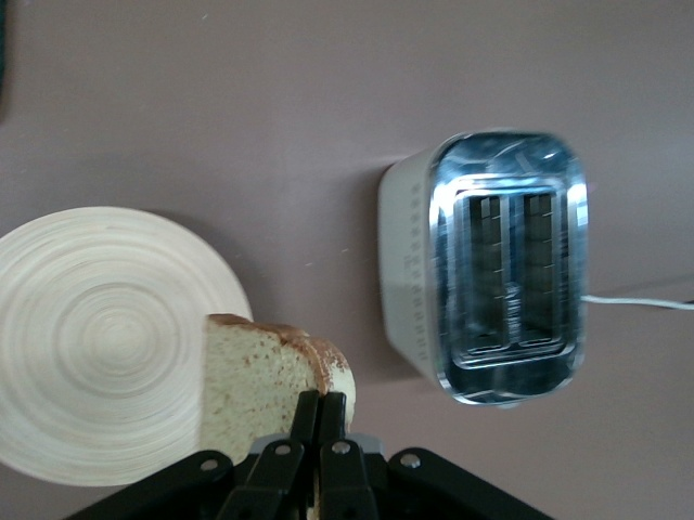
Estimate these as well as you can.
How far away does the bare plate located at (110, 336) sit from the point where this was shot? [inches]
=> Estimated at 18.3 in.
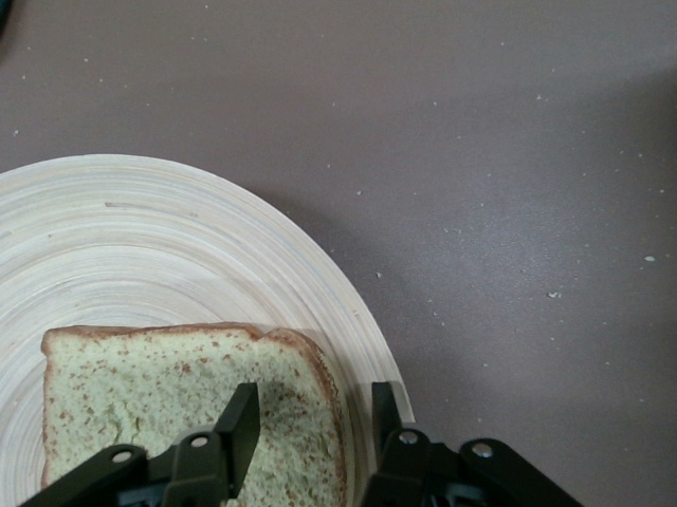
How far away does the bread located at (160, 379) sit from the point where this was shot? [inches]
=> Estimated at 6.9 in.
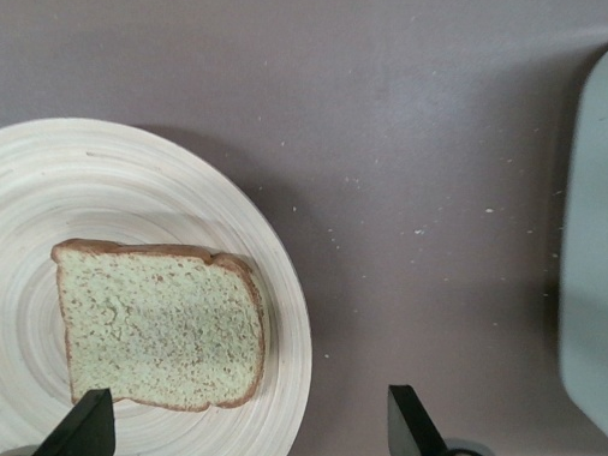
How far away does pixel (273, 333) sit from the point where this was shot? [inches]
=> Estimated at 11.7 in.
